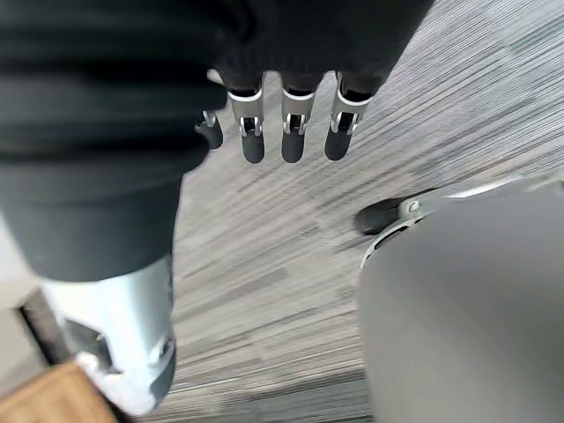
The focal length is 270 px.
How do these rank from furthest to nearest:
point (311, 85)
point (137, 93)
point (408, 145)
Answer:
point (408, 145) > point (311, 85) > point (137, 93)

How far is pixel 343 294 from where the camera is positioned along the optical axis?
62.9 cm

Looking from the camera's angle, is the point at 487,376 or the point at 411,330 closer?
the point at 487,376

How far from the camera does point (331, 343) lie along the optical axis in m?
0.673

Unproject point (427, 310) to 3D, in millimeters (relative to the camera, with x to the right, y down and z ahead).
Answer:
(78, 45, 136)

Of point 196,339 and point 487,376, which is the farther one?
point 196,339

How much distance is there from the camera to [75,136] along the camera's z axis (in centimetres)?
4.4

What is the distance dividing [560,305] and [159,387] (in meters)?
0.151

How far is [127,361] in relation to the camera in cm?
7.2

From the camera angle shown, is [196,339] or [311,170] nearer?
[311,170]

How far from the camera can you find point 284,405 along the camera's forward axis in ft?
2.571

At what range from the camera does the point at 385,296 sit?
0.169 m

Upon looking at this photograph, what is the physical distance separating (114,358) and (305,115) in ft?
0.426

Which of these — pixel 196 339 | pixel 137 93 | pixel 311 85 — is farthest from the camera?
pixel 196 339

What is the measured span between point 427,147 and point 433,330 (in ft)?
1.583

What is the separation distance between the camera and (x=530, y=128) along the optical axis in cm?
45.4

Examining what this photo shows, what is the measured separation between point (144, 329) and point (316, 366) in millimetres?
744

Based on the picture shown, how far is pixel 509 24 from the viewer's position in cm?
43.8

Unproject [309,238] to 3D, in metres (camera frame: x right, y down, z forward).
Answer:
(0.082, 0.039, 0.629)

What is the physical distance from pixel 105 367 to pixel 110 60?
7.5 cm

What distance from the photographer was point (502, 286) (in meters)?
0.119

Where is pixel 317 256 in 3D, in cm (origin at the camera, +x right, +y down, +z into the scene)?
(10.2, 8.1, 63.2)

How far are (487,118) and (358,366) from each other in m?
0.597
